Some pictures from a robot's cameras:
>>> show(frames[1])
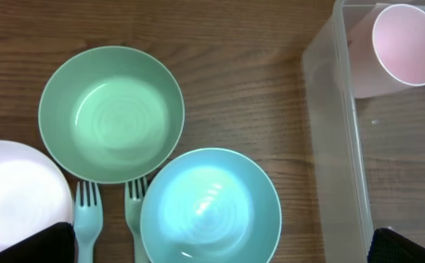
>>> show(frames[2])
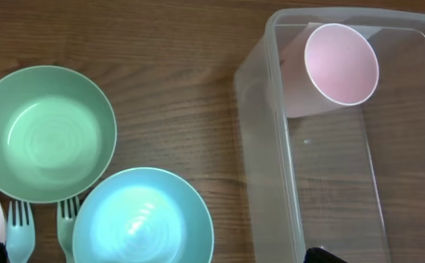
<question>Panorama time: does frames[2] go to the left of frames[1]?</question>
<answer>no</answer>
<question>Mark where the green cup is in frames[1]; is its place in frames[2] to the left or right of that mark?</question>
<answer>left</answer>
